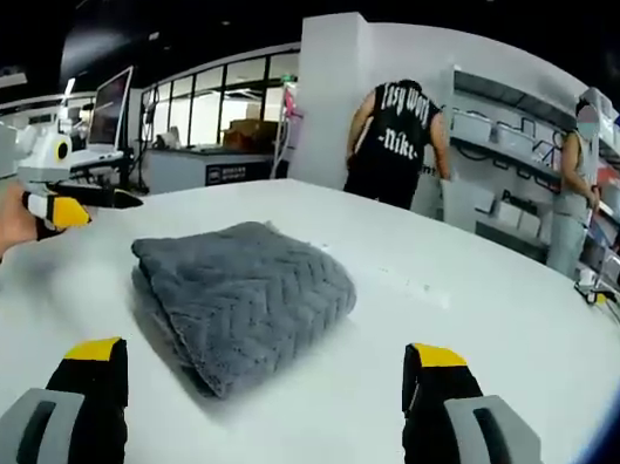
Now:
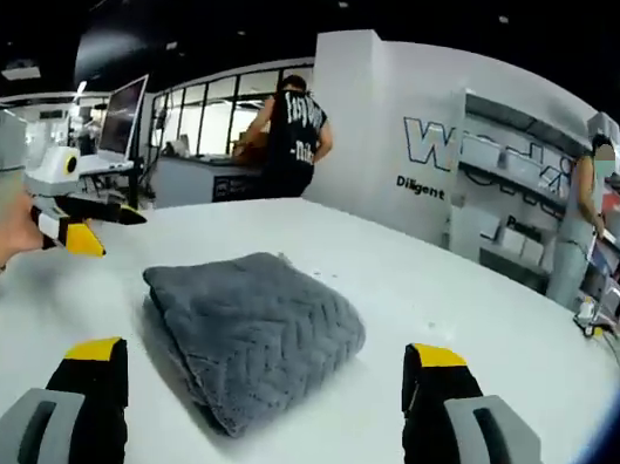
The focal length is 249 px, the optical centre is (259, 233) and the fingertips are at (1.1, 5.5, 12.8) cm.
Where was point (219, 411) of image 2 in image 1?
[203, 368]
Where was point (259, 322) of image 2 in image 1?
[243, 281]
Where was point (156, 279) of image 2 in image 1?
[143, 248]
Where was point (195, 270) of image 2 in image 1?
[182, 240]
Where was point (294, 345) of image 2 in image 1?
[280, 300]
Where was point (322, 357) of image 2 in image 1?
[310, 314]
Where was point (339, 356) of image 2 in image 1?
[328, 314]
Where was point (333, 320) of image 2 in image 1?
[320, 277]
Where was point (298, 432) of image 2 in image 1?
[289, 395]
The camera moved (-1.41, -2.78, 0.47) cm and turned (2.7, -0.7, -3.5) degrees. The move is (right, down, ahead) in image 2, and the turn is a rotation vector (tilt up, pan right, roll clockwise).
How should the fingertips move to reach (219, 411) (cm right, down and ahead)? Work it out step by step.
Match in image 1: (203, 368)
Lens distortion: too large to triangulate
Depth: about 13.7 cm
Right of the camera: about -2.7 cm
Down from the camera: about 12.3 cm
Offset = (right, down, depth) - fingertips = (-2.7, 12.3, 13.7) - (1.1, 5.5, 12.8) = (-3.8, 6.8, 0.9) cm
Between the fingers? no
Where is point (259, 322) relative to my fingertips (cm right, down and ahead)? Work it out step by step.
Match in image 1: (243, 281)
Lens distortion: too large to triangulate
Depth: about 21.0 cm
Right of the camera: about 0.0 cm
Down from the camera: about 7.9 cm
Offset = (right, down, depth) - fingertips = (0.0, 7.9, 21.0) - (1.1, 5.5, 12.8) = (-1.1, 2.4, 8.2) cm
Between the fingers? no
